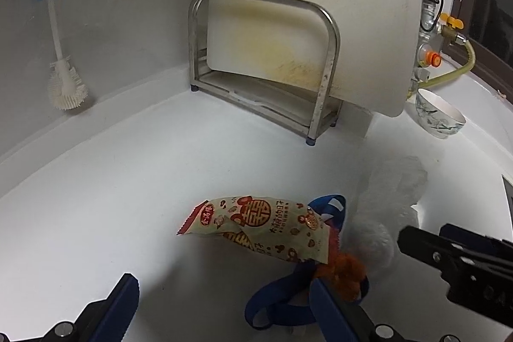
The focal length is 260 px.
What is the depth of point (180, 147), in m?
0.29
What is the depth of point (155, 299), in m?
0.18
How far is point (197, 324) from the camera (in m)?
0.17
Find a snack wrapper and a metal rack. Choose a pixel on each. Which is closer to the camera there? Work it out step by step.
Snack wrapper: pixel (284, 229), depth ≈ 17.8 cm
Metal rack: pixel (291, 107), depth ≈ 31.8 cm
Compare the depths: 17.8 < 31.8
Closer: snack wrapper
